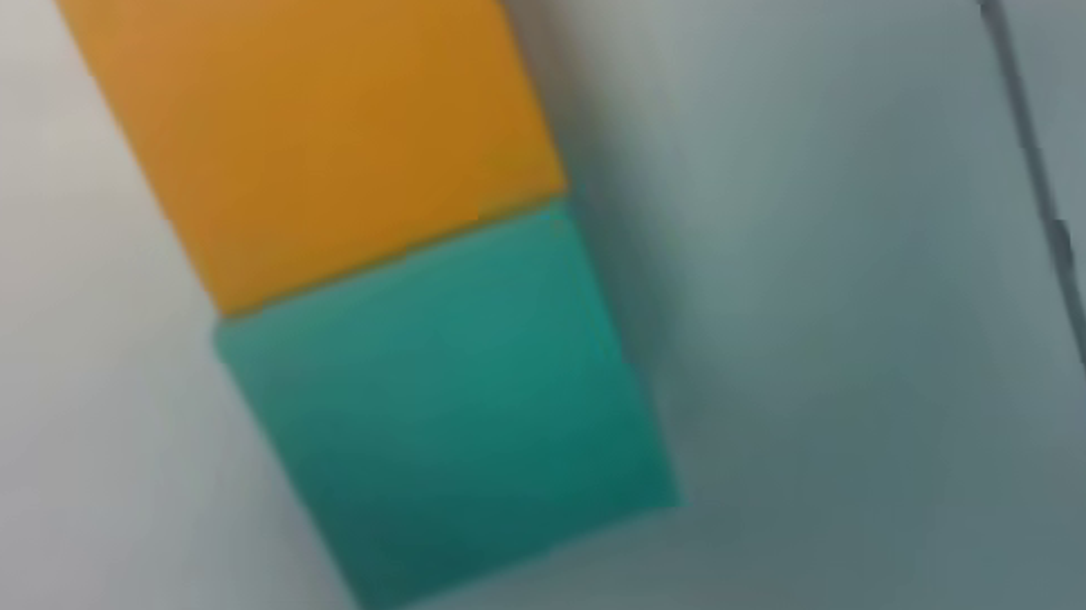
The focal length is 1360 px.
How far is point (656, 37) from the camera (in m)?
0.178
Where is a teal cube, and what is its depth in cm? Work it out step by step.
Location: (447, 400)
Edges: (289, 474), (621, 347)
Size in the image = √((621 − 289)² + (474 − 347)²) = 355 px
Real size ≈ 4.2 cm
Distance from the camera = focal length × real size ÷ size in the image = 1360 × 4.2 ÷ 355 = 16.1 cm
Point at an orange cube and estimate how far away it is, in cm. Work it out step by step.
Location: (297, 41)
Edges: (127, 136), (496, 2)
Size in the image = √((496 − 127)² + (136 − 2)²) = 393 px
Real size ≈ 4.1 cm
Distance from the camera = focal length × real size ÷ size in the image = 1360 × 4.1 ÷ 393 = 14.2 cm
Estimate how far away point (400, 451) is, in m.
0.163
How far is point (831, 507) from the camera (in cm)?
20.1
